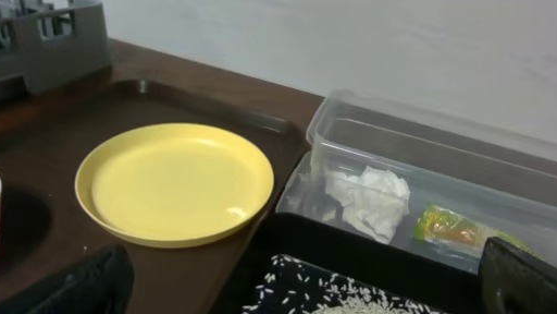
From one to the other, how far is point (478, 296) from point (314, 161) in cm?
18.0

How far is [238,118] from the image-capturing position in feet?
1.66

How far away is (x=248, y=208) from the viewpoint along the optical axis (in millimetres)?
347

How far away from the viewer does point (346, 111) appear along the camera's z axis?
0.39m

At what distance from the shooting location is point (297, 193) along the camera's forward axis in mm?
372

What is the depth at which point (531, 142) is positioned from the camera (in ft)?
1.74

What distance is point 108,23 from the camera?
0.71 m

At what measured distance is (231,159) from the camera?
41.3cm

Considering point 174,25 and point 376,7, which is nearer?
point 376,7

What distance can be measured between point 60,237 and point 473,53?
564mm

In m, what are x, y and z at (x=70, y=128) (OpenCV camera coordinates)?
(-0.249, -0.035, 0.434)

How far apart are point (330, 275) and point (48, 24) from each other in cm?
50.6

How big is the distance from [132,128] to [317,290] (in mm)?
307

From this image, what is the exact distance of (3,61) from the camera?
443 millimetres

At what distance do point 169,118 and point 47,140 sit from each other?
14.0 centimetres

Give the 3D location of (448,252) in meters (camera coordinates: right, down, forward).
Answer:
(0.158, 0.088, 0.321)

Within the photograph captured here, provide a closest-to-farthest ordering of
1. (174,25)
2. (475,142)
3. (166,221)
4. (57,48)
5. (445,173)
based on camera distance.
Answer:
(166,221) < (475,142) < (445,173) < (57,48) < (174,25)

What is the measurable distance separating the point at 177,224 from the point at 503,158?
338mm

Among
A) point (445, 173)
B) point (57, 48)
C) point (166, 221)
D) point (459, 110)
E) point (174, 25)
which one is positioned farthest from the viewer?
point (174, 25)

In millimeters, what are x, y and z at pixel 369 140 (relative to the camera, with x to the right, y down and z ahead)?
(104, -19, 396)

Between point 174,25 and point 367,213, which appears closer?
point 367,213

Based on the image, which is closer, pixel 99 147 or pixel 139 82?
pixel 99 147

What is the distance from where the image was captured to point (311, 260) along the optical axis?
1.006 ft
